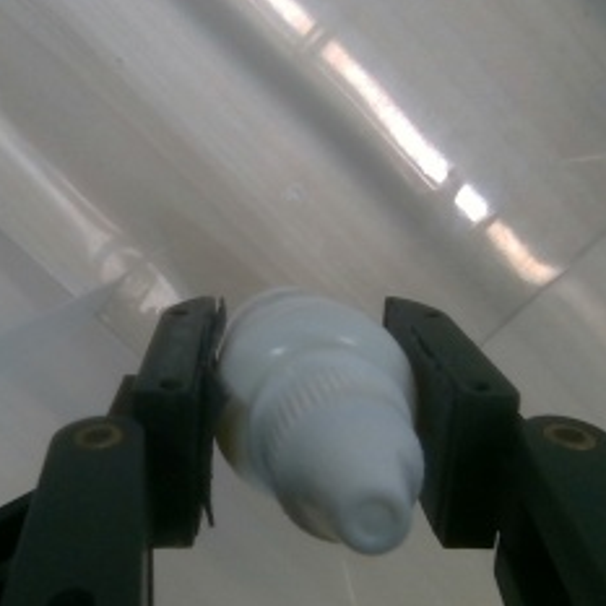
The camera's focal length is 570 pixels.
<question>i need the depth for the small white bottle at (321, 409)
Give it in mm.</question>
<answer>The small white bottle at (321, 409) appears at a camera distance of 71 mm.</answer>
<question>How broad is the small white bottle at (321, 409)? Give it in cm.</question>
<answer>The true width of the small white bottle at (321, 409) is 2.8 cm.</answer>
